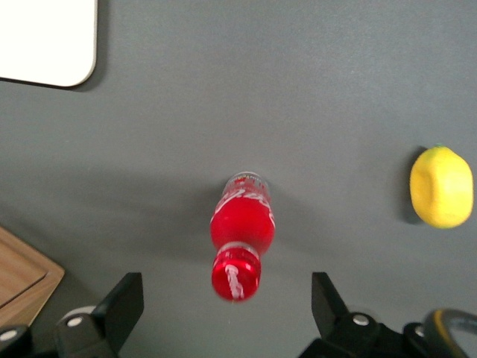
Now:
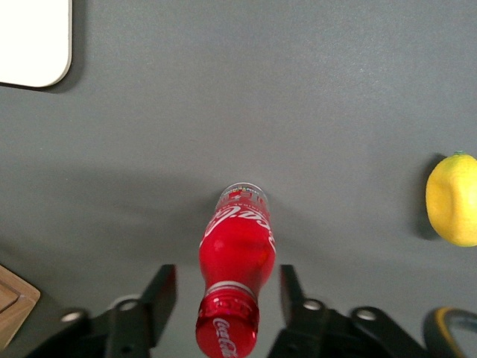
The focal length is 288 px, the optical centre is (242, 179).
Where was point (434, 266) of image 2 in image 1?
[418, 248]
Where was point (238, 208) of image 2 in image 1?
[243, 190]
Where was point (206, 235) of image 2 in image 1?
[216, 212]
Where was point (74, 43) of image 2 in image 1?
[97, 48]
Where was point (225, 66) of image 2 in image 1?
[231, 68]
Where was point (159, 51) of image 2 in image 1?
[173, 54]
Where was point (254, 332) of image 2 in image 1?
[257, 280]
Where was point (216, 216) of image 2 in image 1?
[224, 197]
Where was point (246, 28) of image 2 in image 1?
[250, 35]
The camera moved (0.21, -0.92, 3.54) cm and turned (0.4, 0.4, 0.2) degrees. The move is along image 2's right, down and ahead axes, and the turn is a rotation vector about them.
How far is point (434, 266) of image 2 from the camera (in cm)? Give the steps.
In image 1: (418, 248)
Lens distortion: small
Corrected for the turn = (418, 248) rotated by (-0.4, -0.4, -0.2) degrees = (416, 249)
Shift in x = 416 - 434 = -18 px
Pixels from centre = 416 - 242 = 174 px
Depth = (focal length * move right - pixels from centre * move ahead) / shift = (288 * 0.21 - 174 * 3.54) / (-18) = (60.48 - 615.96) / (-18) = -555.48 / (-18) = 30.9 cm
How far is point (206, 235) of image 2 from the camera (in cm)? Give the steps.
In image 1: (216, 212)
Lens distortion: small
Corrected for the turn = (216, 212) rotated by (-0.4, -0.4, -0.2) degrees = (214, 214)
Shift in y = 214 - 235 = -21 px
Pixels from centre = 214 - 179 = 35 px
Depth = (focal length * move down - pixels from centre * move ahead) / shift = (288 * (-0.92) - 35 * 3.54) / (-21) = (-264.96 - 123.9) / (-21) = -388.86 / (-21) = 18.5 cm
